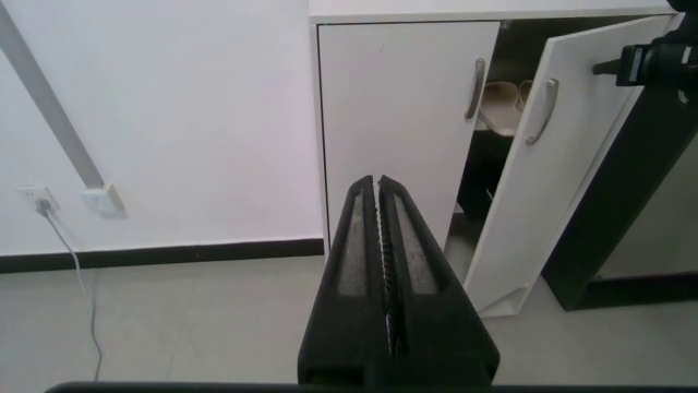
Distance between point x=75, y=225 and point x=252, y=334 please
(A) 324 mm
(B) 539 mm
B
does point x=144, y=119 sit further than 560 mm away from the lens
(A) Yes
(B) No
A
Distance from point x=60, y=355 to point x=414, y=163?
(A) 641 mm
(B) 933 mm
B
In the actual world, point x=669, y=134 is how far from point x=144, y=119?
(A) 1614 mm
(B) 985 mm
B
